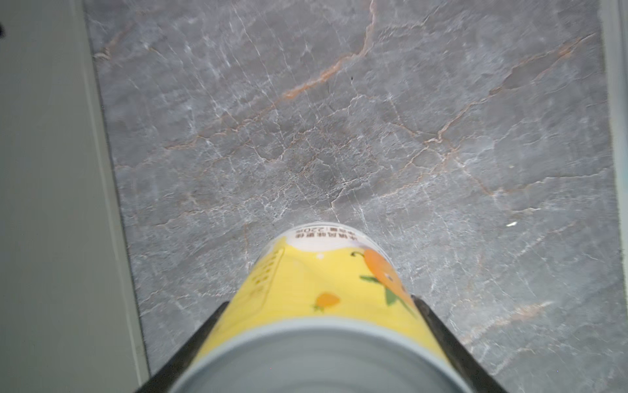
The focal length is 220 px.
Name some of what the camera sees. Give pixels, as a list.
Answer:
- yellow can [326, 289]

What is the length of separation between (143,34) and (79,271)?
0.181m

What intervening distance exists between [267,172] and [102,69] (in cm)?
16.2

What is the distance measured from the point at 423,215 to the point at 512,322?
121 millimetres

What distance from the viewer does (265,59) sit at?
188mm

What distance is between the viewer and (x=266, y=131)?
0.190 m

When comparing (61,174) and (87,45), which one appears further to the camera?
(87,45)

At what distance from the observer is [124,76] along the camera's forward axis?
0.619ft

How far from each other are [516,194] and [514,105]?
2.81 inches

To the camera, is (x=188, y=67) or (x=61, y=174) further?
(x=188, y=67)

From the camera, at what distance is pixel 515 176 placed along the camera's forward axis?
0.191 meters

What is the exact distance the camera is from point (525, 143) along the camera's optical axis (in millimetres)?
190

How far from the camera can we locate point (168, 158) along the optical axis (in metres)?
0.192

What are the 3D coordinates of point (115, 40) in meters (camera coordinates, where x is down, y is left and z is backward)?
(-0.117, 0.176, -0.187)

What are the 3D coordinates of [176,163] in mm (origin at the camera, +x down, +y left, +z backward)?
(-21, 126, -192)

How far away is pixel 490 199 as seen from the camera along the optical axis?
0.629ft

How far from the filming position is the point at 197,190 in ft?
0.632
